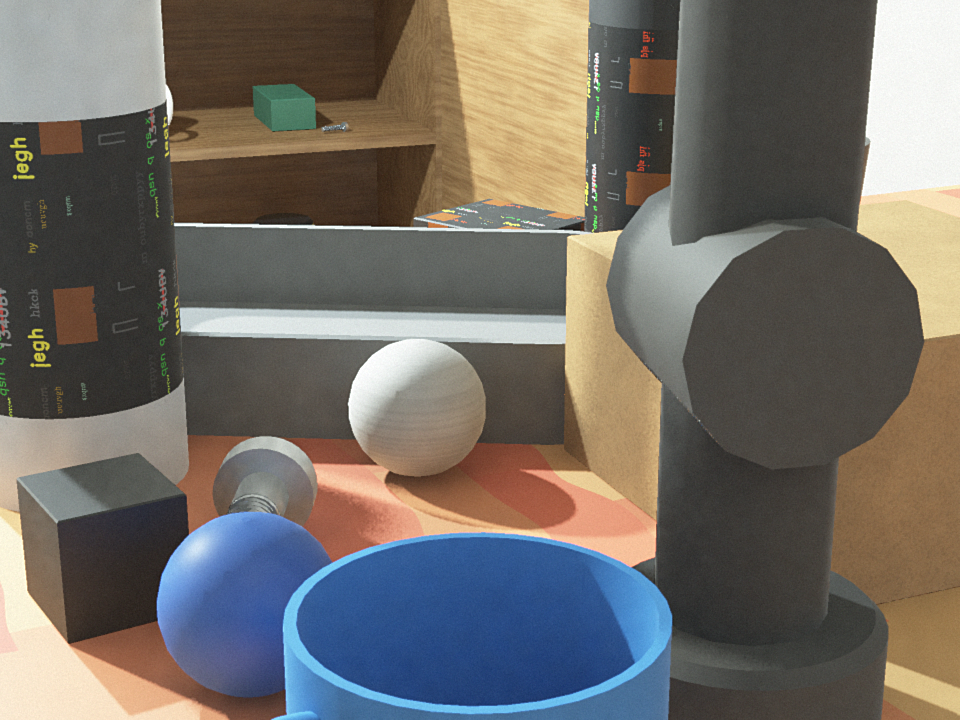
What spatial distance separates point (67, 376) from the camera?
620 mm

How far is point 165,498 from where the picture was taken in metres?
0.542

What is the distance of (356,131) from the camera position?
6.339 feet

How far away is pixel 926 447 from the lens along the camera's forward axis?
551 millimetres

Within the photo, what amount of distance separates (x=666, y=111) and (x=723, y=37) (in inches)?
17.59

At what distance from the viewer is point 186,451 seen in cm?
67.7

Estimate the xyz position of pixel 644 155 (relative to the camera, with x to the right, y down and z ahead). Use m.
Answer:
(0.088, -0.110, 0.869)

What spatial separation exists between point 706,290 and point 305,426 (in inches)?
13.06

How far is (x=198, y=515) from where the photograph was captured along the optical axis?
0.637 m

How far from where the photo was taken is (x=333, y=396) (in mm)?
709

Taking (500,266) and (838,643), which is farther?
(500,266)

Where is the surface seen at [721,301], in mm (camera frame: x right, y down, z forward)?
(62, -15, 416)

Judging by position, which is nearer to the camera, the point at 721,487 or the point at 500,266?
the point at 721,487

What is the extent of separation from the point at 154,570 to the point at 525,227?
46.3 centimetres

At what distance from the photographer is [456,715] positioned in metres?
0.342

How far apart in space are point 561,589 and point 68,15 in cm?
29.5

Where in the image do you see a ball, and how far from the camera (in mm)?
(417, 407), 642 mm

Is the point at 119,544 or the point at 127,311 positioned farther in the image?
the point at 127,311
